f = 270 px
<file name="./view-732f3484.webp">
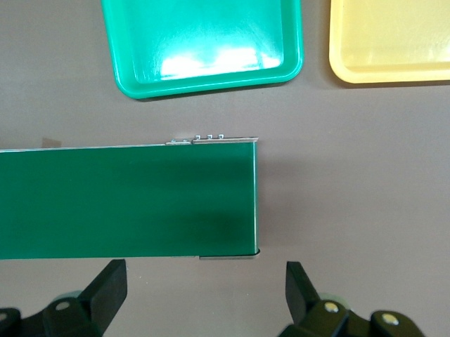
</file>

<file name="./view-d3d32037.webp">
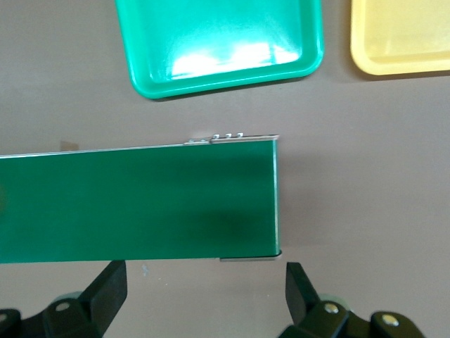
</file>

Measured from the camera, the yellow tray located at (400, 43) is 13.8 inches away.
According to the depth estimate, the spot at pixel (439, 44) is 13.7 inches from the camera.
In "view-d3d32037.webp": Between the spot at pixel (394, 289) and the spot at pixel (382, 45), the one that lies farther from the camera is the spot at pixel (394, 289).
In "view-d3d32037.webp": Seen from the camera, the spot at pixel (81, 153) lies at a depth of 13.2 inches.
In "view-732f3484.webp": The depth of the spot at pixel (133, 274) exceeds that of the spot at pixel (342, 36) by 3.3 inches.
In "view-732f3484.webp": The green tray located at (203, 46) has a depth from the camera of 14.8 inches.
